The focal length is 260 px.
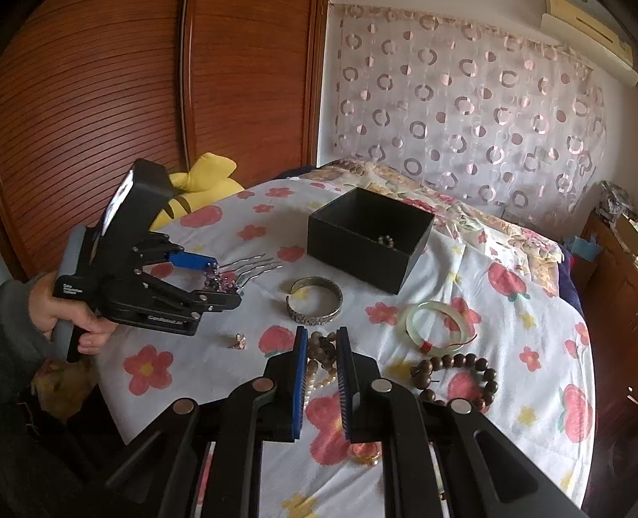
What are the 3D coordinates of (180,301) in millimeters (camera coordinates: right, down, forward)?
(-112, 33, 185)

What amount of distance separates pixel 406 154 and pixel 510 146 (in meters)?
0.88

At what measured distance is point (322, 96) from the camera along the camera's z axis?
2.03 m

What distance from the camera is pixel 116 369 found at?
17.5 cm

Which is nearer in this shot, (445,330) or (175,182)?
(445,330)

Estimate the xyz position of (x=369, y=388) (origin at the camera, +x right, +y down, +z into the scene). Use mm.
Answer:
(17, 43, 76)

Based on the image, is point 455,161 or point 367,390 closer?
point 367,390

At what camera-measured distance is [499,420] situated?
0.16 m

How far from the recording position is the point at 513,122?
1.28m

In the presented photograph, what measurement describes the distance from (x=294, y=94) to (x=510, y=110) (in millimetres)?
1534

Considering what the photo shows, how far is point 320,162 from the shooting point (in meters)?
2.41

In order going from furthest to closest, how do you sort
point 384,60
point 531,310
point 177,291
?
1. point 384,60
2. point 531,310
3. point 177,291

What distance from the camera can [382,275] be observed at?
27.7 centimetres

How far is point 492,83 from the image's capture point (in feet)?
4.00

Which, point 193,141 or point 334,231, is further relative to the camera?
point 193,141

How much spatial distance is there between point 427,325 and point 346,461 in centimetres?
16.2

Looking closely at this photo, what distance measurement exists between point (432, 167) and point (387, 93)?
0.71m

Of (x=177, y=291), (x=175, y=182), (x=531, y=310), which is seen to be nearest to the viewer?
(x=177, y=291)

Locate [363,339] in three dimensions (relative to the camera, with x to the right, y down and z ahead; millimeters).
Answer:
(42, 76, 234)

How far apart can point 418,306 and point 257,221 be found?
0.27m

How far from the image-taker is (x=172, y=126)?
2.298 ft

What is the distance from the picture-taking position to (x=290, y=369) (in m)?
0.09

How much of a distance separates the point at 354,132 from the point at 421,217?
2041 millimetres
